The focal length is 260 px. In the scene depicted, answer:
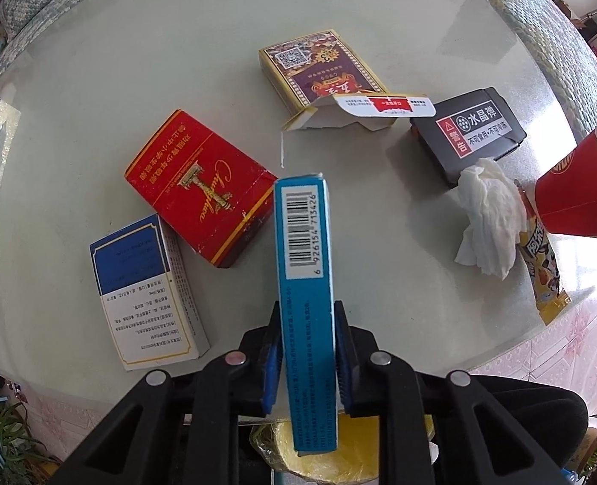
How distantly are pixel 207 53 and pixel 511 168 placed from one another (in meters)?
0.27

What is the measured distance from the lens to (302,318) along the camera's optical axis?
8.6 cm

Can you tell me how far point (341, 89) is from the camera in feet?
0.46

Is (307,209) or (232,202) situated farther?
(232,202)

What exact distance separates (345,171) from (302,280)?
94mm

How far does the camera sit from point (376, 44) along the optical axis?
0.548 ft

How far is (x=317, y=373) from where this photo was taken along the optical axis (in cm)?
8.4

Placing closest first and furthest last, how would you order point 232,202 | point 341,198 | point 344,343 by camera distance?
point 344,343 < point 232,202 < point 341,198

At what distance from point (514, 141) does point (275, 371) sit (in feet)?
0.68

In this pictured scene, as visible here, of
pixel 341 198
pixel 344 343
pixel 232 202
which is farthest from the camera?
pixel 341 198

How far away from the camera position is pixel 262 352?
82 mm

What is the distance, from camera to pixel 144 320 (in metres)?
0.13

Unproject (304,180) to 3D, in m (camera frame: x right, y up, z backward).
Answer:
(0.002, 0.021, -0.088)

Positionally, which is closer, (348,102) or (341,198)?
(348,102)

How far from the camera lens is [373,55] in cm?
16.5

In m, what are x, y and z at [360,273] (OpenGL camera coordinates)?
(0.036, -0.018, -0.151)

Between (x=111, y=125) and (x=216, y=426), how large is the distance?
0.744 feet

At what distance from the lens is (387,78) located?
0.16 meters

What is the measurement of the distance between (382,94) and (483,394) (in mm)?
128

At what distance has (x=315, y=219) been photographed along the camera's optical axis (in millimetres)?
87

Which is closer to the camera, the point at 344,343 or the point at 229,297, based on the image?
the point at 344,343

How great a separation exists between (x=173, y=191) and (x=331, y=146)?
9.9cm

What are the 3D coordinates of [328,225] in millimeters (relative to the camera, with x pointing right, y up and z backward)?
(10, 6, -87)
